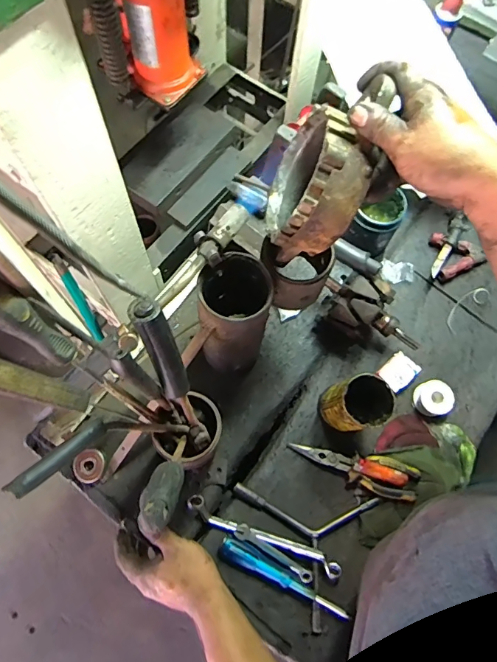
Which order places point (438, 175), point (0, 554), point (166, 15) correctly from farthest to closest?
point (0, 554) → point (166, 15) → point (438, 175)

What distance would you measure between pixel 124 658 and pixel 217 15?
1.790 m

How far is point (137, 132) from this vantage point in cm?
192.2

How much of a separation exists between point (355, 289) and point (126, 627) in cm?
125.1

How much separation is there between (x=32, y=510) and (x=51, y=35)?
131.4 centimetres

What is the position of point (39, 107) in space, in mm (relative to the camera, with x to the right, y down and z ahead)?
(-231, -247, 476)

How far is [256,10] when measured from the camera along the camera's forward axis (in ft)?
4.219

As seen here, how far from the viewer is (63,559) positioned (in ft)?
4.271

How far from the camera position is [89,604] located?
127.6 centimetres

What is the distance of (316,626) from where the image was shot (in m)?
0.572

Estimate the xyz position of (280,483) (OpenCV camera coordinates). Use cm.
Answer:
(4.8, 23.0, 64.7)

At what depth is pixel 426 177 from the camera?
0.356 metres

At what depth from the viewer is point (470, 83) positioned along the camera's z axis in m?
0.827

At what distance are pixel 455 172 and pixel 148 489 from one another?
0.369 meters

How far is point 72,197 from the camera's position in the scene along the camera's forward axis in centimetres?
59.9

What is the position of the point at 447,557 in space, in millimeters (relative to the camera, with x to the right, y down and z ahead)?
(163, 186, 352)

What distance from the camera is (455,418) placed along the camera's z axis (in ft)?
2.286

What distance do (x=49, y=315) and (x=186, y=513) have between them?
379mm

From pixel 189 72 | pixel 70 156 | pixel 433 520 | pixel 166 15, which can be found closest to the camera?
pixel 433 520

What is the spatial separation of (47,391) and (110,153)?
0.423m

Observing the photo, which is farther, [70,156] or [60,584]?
[60,584]

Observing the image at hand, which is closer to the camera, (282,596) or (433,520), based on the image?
(433,520)

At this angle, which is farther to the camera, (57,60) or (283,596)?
(283,596)
